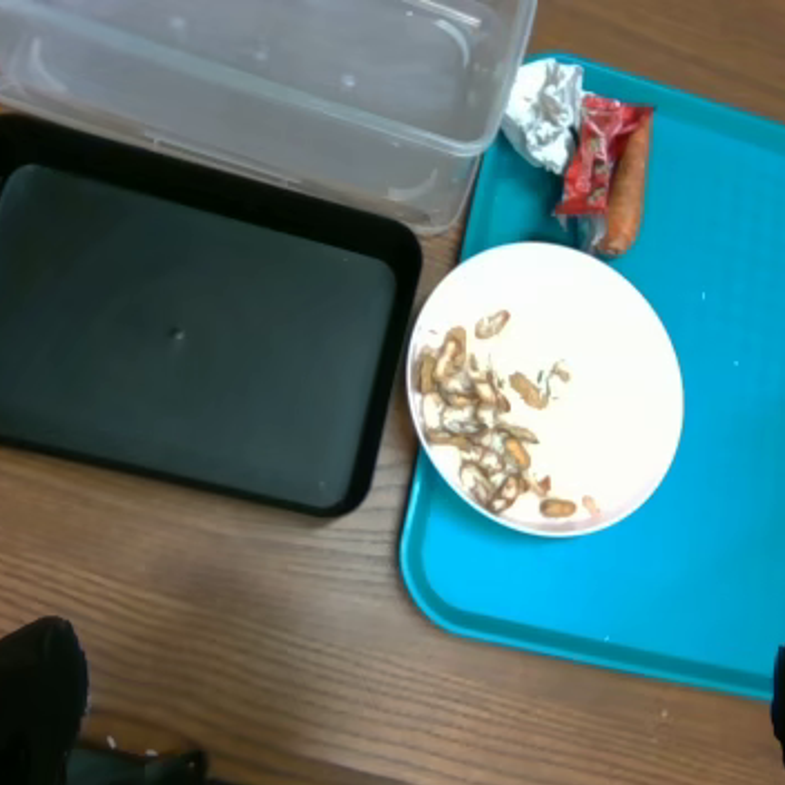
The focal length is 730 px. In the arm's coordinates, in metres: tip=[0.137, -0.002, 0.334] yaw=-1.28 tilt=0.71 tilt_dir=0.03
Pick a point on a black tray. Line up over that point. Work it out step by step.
Black tray: pixel (150, 313)
Going straight down, the gripper lands at: (304, 590)
Gap right in the image ≈ -0.100 m
Gap up in the image ≈ 0.164 m
Image right, in the arm's axes = (cos(yaw), sin(yaw)) = (cos(-1.28), sin(-1.28)) = (0.287, -0.958)
Image up, in the arm's axes = (-sin(yaw), cos(yaw)) = (0.958, 0.287)
Move = gap right · image right + gap up · image up = -0.100 · (0.287, -0.958) + 0.164 · (0.958, 0.287) = (0.128, 0.143) m
New position = tip + move = (0.137, -0.002) + (0.128, 0.143) = (0.265, 0.141) m
Length of the move = √(0.128² + 0.143²) = 0.192 m
Lined up before the move (within 0.02 m)? 0.192 ≥ 0.02, so no
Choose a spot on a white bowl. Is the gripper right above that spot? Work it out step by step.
White bowl: pixel (587, 322)
Going straight down, the gripper lands at: (304, 590)
Gap right in the image ≈ 0.175 m
Gap up in the image ≈ 0.172 m
Image right, in the arm's axes = (cos(yaw), sin(yaw)) = (cos(-1.28), sin(-1.28)) = (0.287, -0.958)
Image up, in the arm's axes = (-sin(yaw), cos(yaw)) = (0.958, 0.287)
Move = gap right · image right + gap up · image up = 0.175 · (0.287, -0.958) + 0.172 · (0.958, 0.287) = (0.215, -0.118) m
New position = tip + move = (0.137, -0.002) + (0.215, -0.118) = (0.352, -0.120) m
Length of the move = √(0.215² + (-0.118)²) = 0.245 m
Lined up (within 0.02 m)? 0.245 ≥ 0.02, so no
